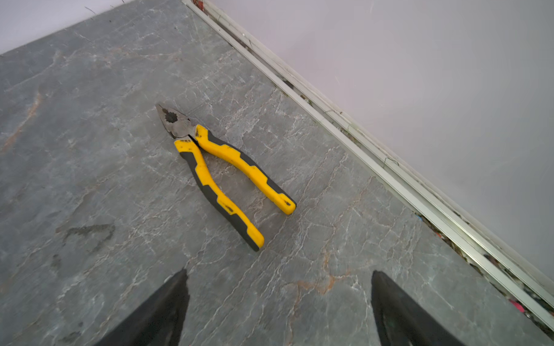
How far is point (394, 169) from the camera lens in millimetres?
249

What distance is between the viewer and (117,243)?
17.8cm

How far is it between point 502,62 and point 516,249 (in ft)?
0.57

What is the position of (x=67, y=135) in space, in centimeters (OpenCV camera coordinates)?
(-22.3, -3.8, 22.1)

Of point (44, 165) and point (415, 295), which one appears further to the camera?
point (44, 165)

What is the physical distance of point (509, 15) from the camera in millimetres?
128

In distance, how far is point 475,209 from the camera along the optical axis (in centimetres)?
21.3

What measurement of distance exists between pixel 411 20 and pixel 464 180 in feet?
0.50

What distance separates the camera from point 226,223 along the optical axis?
184 millimetres

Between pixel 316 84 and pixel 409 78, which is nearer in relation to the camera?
pixel 409 78

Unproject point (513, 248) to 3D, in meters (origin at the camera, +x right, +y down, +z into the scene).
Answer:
(0.235, 0.071, 0.203)

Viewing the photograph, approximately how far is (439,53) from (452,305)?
190 millimetres

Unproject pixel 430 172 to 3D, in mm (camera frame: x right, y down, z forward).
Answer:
(173, 0, 230)

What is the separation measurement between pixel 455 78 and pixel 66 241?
35.4cm

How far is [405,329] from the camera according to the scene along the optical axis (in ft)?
0.24

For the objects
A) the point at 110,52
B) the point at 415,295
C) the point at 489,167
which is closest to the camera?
the point at 415,295

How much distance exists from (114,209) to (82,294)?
63mm

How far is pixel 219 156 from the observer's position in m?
0.20

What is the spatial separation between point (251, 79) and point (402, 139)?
0.630 ft

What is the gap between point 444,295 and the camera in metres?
0.16

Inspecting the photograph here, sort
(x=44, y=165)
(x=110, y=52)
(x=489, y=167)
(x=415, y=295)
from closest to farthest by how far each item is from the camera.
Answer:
(x=415, y=295) < (x=489, y=167) < (x=44, y=165) < (x=110, y=52)

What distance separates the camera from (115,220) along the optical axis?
18.6 cm

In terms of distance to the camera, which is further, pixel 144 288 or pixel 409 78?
pixel 409 78
